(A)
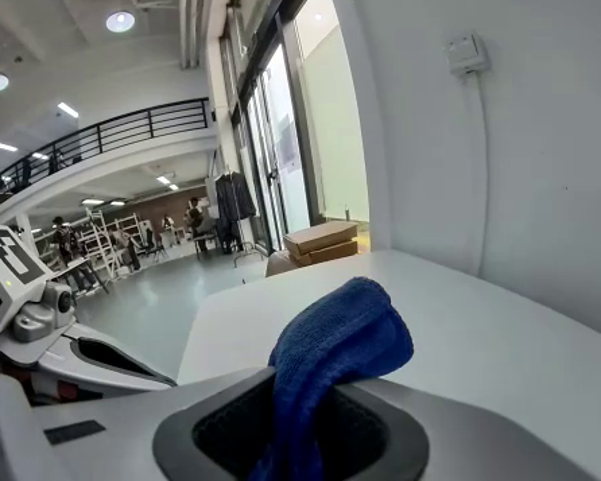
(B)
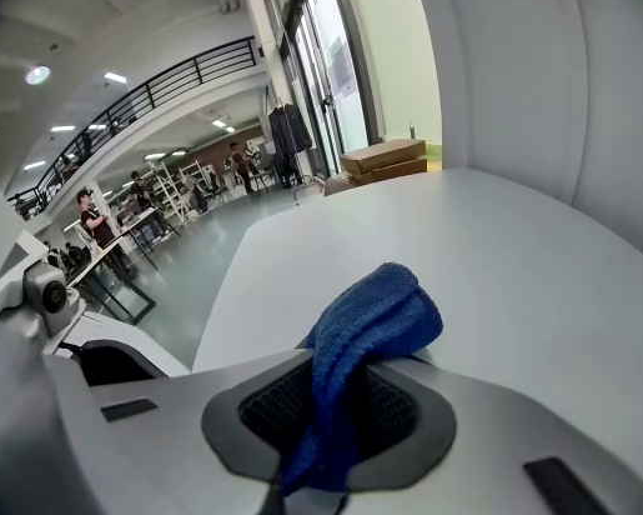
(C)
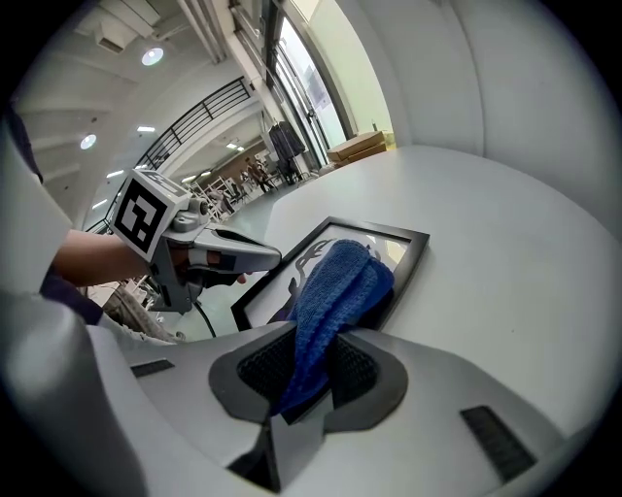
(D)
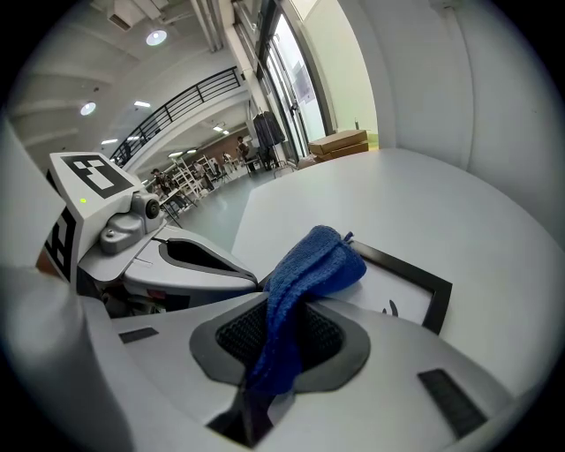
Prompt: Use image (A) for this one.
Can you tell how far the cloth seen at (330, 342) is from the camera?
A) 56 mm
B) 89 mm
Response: B

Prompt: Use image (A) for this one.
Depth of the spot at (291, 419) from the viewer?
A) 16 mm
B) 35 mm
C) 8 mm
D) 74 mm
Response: D

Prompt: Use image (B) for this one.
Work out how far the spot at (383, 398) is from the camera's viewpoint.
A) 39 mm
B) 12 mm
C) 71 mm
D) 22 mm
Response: C

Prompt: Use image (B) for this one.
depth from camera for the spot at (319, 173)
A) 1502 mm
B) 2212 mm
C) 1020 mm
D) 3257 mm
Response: D

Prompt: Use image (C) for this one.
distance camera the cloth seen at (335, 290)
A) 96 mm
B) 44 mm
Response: A

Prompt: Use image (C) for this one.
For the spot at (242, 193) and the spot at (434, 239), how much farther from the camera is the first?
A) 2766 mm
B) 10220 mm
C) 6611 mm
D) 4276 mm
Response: D

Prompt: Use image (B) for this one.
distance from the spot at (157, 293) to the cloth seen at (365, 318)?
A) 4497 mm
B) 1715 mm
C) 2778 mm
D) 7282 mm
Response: C

